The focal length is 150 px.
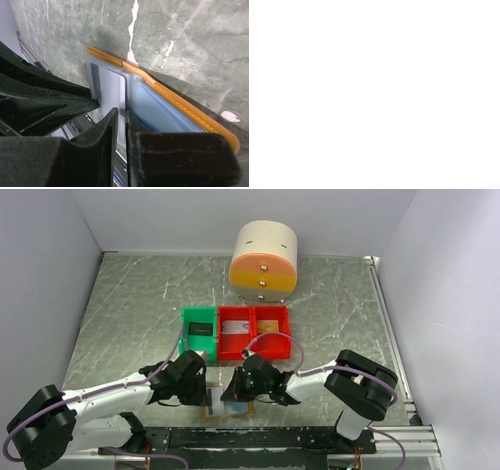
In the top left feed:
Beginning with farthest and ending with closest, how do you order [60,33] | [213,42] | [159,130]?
[60,33], [159,130], [213,42]

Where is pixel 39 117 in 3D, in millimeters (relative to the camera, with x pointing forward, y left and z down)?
(152, 88, 25)

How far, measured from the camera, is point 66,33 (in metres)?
0.210

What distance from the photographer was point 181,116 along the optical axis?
0.328 feet

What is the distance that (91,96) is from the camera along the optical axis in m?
0.180

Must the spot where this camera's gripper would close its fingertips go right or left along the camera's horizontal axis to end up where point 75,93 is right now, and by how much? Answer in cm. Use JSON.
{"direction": "left", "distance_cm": 5.6}

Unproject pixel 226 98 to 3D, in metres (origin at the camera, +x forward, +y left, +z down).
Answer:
(0.082, -0.053, 0.003)

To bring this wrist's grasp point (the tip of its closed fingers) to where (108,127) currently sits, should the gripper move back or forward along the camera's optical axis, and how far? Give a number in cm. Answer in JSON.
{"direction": "back", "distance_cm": 5.1}

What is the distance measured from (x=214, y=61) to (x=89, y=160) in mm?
76

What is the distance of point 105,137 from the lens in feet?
0.274

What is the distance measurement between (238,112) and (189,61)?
0.038 meters

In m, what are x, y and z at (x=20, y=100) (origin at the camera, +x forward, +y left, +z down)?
(0.135, 0.095, 0.007)

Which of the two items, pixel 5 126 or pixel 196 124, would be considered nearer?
pixel 196 124

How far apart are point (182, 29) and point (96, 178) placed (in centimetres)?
8.9

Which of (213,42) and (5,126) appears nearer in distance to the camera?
(213,42)

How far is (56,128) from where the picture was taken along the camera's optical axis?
16.9cm

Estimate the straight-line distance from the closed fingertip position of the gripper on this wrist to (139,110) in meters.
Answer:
0.022

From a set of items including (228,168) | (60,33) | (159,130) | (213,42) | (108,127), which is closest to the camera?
(228,168)

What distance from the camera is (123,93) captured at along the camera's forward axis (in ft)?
0.449

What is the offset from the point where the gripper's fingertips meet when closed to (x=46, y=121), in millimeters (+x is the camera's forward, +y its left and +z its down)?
(14, 84, 15)

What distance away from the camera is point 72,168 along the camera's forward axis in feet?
0.145

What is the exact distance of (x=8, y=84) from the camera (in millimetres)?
120

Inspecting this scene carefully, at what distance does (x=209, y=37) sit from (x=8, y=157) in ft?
0.299

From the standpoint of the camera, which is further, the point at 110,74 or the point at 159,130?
the point at 110,74

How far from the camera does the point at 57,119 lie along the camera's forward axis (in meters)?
0.168

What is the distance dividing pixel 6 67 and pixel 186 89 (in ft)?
0.493
